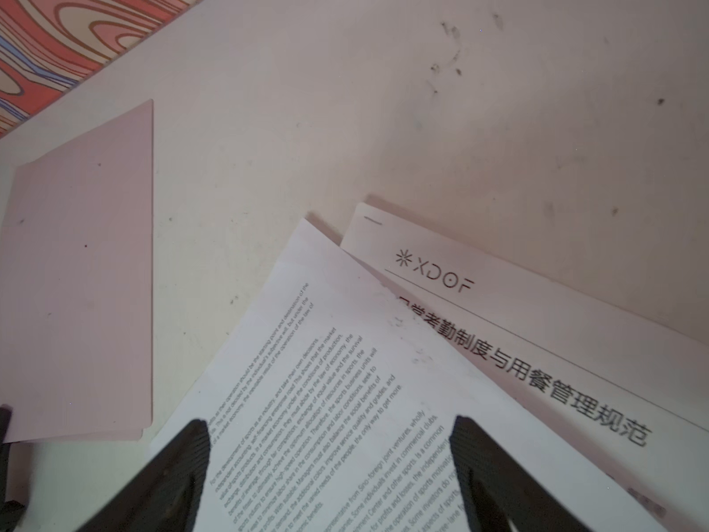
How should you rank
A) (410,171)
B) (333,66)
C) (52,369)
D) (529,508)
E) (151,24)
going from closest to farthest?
(529,508) → (410,171) → (333,66) → (52,369) → (151,24)

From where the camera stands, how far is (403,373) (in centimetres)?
17.4

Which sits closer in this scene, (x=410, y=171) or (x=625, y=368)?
(x=625, y=368)

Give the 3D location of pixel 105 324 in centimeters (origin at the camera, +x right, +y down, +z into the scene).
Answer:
(-24.5, 5.4, 27.0)

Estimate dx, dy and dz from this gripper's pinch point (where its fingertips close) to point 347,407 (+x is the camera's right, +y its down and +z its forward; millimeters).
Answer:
(5, 30, 88)

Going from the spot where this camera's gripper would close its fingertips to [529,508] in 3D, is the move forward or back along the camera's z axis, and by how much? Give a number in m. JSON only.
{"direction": "back", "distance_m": 0.030}

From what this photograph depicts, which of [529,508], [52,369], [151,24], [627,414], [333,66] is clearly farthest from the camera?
[151,24]

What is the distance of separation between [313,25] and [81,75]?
397 millimetres

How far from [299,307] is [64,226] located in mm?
339

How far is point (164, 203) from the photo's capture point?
268 millimetres

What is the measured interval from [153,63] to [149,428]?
35.3cm

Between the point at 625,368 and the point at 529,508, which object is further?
the point at 625,368

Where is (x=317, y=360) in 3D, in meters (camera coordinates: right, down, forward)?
(-0.025, 0.058, 0.193)

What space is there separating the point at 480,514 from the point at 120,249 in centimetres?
34.2

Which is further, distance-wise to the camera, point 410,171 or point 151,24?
point 151,24

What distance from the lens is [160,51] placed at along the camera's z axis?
12.24 inches

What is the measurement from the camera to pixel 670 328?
0.14m

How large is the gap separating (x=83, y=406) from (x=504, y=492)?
14.09 inches

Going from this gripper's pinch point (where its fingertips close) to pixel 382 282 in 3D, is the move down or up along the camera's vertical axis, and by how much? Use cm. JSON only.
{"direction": "up", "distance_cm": 4.0}

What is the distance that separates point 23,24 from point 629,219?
61.6 centimetres

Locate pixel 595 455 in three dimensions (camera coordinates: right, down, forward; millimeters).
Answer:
(106, 79, 144)

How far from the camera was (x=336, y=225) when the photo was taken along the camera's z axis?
0.20 m

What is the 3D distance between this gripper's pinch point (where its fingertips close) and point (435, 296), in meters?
0.11

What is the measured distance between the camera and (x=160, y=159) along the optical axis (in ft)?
0.92

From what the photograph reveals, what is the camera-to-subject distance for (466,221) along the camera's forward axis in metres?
0.18

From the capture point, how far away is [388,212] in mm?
193

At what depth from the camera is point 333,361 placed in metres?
0.19
